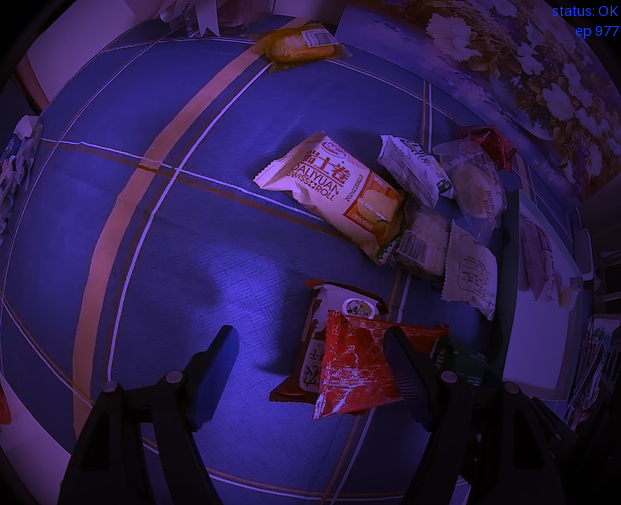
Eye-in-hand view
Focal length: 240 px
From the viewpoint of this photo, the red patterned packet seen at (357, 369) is 0.118 metres away.
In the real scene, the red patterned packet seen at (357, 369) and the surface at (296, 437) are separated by 0.077 metres, point to point.
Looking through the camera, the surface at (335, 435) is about 0.142 metres away.
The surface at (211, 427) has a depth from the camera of 0.128 metres.
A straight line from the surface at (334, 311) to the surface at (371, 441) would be 0.121 metres long.
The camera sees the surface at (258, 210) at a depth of 0.163 metres.
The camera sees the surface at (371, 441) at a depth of 0.144 metres.
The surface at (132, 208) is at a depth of 0.146 metres.
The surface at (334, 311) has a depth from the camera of 0.118 metres.
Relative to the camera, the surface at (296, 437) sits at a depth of 0.137 metres.
